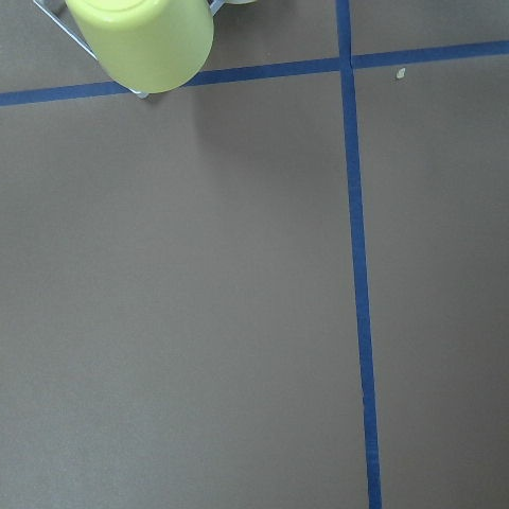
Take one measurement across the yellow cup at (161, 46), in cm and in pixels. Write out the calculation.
Actual size ≈ 7.1 cm
Edge pixels: (90, 46), (210, 46)
Apparent size = 210 - 90 = 120 px
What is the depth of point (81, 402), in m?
0.400
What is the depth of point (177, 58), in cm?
27.9
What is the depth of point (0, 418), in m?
0.406
